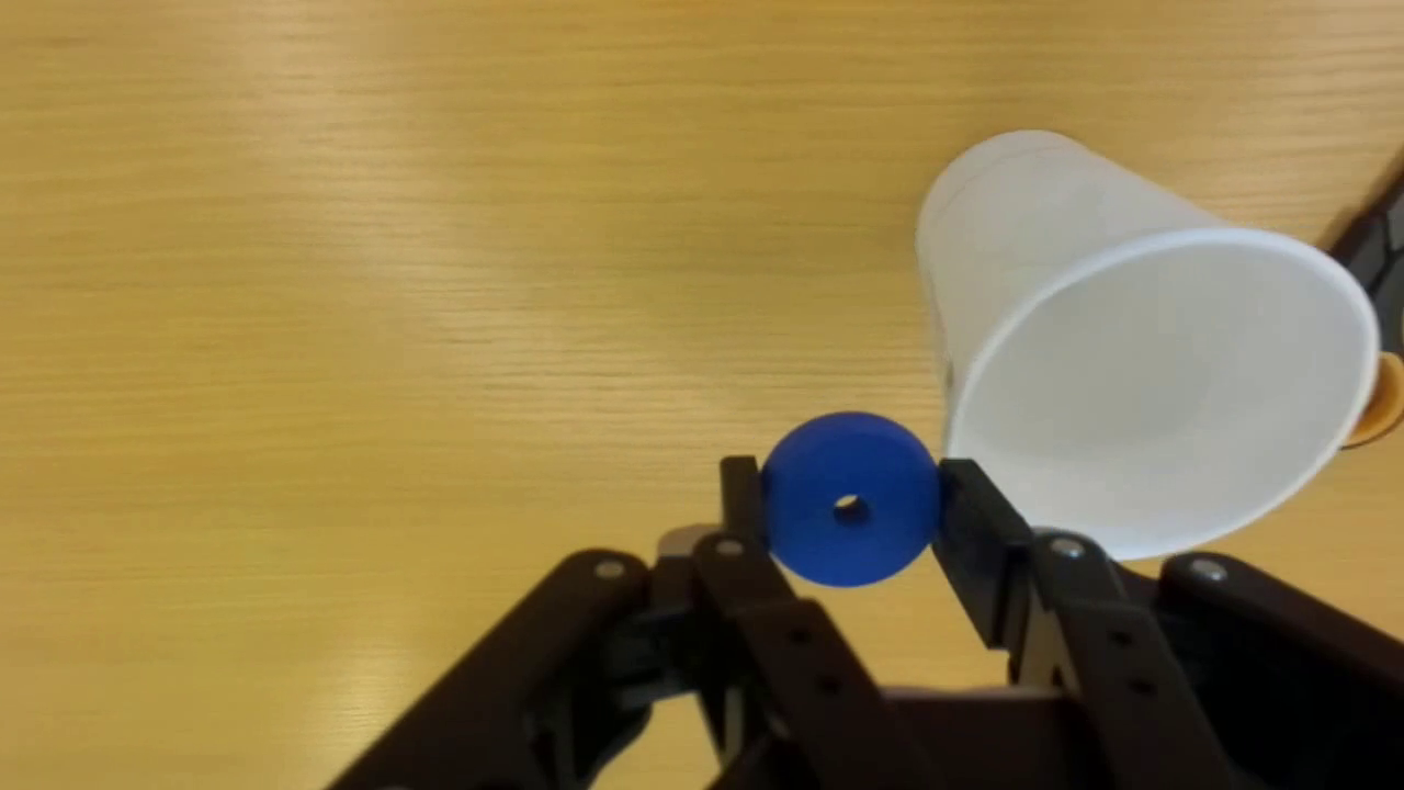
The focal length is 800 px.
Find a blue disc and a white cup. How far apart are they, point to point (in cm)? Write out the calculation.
Blue disc: pixel (852, 473), depth ≈ 16.0 cm
White cup: pixel (1145, 358), depth ≈ 21.0 cm
Offset in the image plane ≈ 8.9 cm
Depth offset = 21.0 - 16.0 = 5.0 cm
Total distance = √(offset in the image plane² + depth offset²) = √(8.9² + 5.0²) = 10.2 cm
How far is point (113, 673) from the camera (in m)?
0.412
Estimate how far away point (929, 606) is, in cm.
37.3
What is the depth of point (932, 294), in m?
0.225
